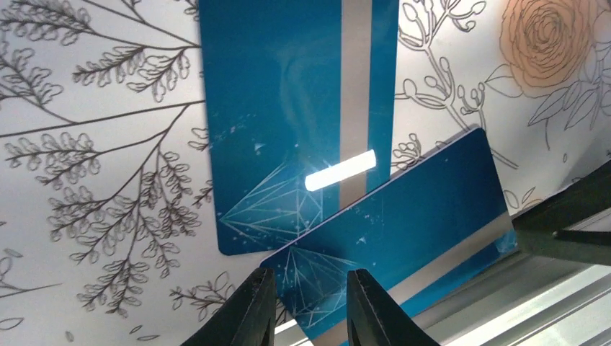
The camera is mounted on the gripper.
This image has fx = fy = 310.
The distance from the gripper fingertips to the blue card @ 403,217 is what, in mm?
It measures 37 mm.
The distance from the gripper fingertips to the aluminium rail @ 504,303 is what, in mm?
It measures 86 mm.
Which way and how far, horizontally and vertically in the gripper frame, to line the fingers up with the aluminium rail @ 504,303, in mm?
Move the gripper 78 mm right and 30 mm down.
